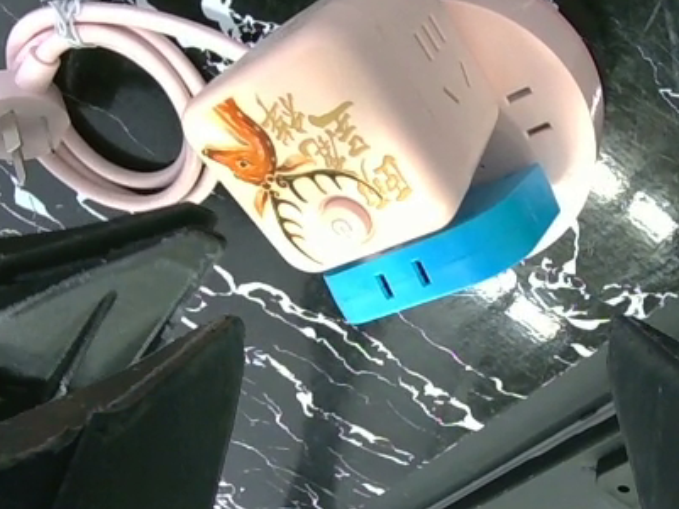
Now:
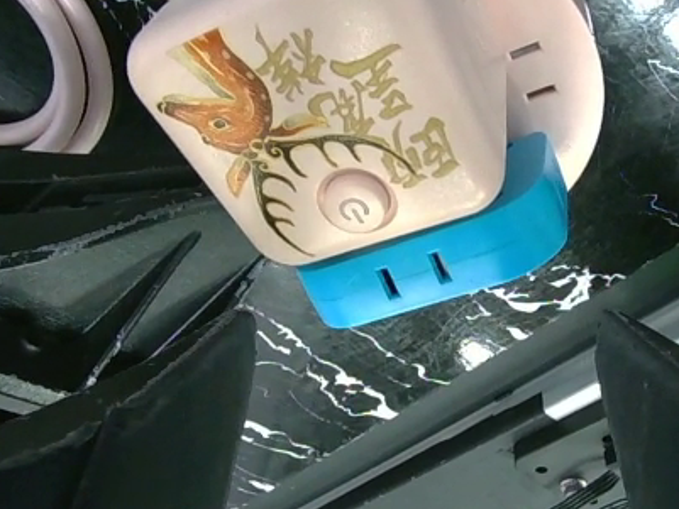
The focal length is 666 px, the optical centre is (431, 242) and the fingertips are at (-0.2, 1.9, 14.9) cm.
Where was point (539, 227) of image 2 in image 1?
[500, 238]
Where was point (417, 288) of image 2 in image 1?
[406, 290]
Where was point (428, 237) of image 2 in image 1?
[409, 248]
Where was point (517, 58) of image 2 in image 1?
[513, 101]
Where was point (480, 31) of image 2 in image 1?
[459, 83]
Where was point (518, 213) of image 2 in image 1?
[480, 228]
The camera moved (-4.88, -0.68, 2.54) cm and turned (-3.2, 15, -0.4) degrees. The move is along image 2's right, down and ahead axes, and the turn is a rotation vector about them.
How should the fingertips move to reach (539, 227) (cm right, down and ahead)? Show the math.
In image 1: (500, 238)
Lens distortion: small
Without the rotation = (500, 238) rotated by (3.2, -15, 0.4) degrees = (325, 200)
Disparity in x = 325 - 539 = -214 px
Pixels from centre = 325 - 431 = -106 px
Depth = (focal length × move right - pixels from centre × move ahead) / disparity = (666 × (-4.88) - (-106) × 2.54) / (-214) = (-3250.08 - (-269.24)) / (-214) = -2980.84 / (-214) = 13.9 cm
Right of the camera = (x - centre x) × depth / focal length = (539 - 431) × 13.9 / 666 = 2.3 cm
Down from the camera = (y - centre y) × depth / focal length = (227 - 242) × 13.9 / 666 = -0.3 cm
Offset = (right, down, depth) - fingertips = (2.3, -0.3, 13.9) - (-0.2, 1.9, 14.9) = (2.5, -2.2, -1.0) cm
Would the fingertips close on that exact spot? no
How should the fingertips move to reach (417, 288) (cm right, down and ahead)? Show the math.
In image 1: (406, 290)
Lens distortion: small
Without the rotation = (406, 290) rotated by (3.2, -15, 0.4) degrees = (226, 253)
Disparity in x = 226 - 417 = -191 px
Pixels from centre = 226 - 431 = -205 px
Depth = (focal length × move right - pixels from centre × move ahead) / disparity = (666 × (-4.88) - (-205) × 2.54) / (-191) = (-3250.08 - (-520.7)) / (-191) = -2729.38 / (-191) = 14.3 cm
Right of the camera = (x - centre x) × depth / focal length = (417 - 431) × 14.3 / 666 = -0.3 cm
Down from the camera = (y - centre y) × depth / focal length = (288 - 242) × 14.3 / 666 = 1.0 cm
Offset = (right, down, depth) - fingertips = (-0.3, 1.0, 14.3) - (-0.2, 1.9, 14.9) = (-0.1, -0.9, -0.6) cm
Would the fingertips close on that exact spot? maybe
